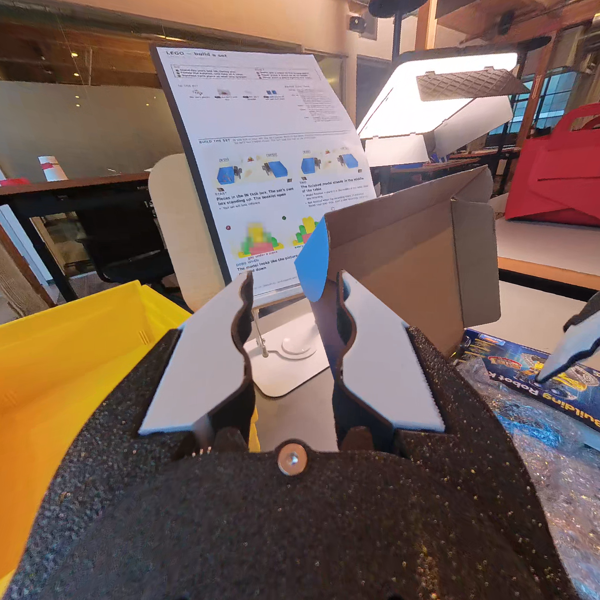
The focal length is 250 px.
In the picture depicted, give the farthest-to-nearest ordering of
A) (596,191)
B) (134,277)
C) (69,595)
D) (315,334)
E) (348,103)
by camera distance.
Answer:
(348,103), (134,277), (596,191), (315,334), (69,595)

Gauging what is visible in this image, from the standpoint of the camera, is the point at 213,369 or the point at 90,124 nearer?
the point at 213,369

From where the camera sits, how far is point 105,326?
37.3 centimetres

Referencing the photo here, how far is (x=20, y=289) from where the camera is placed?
176.3 cm

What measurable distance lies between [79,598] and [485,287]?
45.9 centimetres

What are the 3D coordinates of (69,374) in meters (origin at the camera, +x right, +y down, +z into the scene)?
(-0.325, 0.105, 0.355)

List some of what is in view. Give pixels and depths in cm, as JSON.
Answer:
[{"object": "red bag", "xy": [558, 182], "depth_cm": 79.5}, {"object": "yellow bin", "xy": [65, 373], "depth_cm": 35.1}, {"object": "booklet", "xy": [519, 367], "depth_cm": 34.2}, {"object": "light panel", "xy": [438, 97], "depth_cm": 39.6}, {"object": "stand", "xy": [266, 162], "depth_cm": 38.6}]

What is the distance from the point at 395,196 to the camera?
0.723ft

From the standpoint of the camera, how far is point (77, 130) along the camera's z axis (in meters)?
2.629

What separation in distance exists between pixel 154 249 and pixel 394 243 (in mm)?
2263

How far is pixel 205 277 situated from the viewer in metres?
0.357

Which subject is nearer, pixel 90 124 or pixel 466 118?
pixel 466 118

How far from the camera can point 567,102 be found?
16.073 ft

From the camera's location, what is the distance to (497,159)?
3565 millimetres

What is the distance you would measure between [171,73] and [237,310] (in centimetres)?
48.6

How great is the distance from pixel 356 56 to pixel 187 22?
9.127 ft

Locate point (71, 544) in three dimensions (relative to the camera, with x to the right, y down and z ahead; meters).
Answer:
(-0.040, 0.042, 0.044)

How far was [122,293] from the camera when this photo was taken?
378mm
